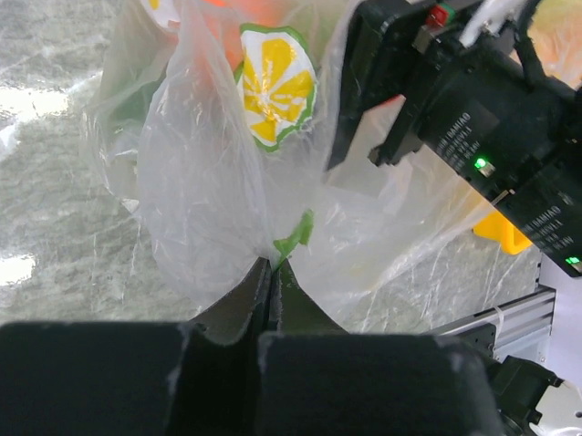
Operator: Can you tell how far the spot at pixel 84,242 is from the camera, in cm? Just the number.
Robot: 27.5
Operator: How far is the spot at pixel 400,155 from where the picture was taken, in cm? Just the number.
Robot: 20.6
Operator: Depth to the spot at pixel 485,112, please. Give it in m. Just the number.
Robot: 0.158
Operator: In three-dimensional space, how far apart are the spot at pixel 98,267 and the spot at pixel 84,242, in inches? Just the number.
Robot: 0.9
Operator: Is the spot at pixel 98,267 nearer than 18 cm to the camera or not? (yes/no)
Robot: No
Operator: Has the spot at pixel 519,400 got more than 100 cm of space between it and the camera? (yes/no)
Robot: No
